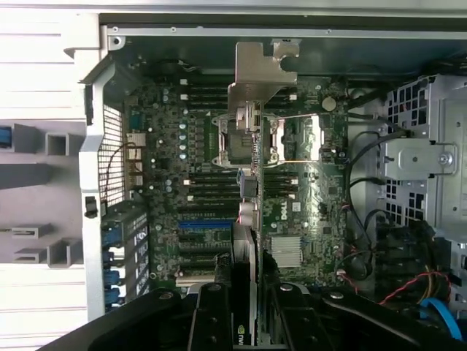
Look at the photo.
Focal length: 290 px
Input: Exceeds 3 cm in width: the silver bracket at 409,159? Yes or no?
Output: Yes.
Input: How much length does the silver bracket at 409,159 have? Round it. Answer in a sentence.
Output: The physical length of the silver bracket at 409,159 comes to roughly 9 cm.
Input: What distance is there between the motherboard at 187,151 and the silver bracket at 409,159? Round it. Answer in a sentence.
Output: A straight line from the motherboard at 187,151 to the silver bracket at 409,159 would be 28 cm long.
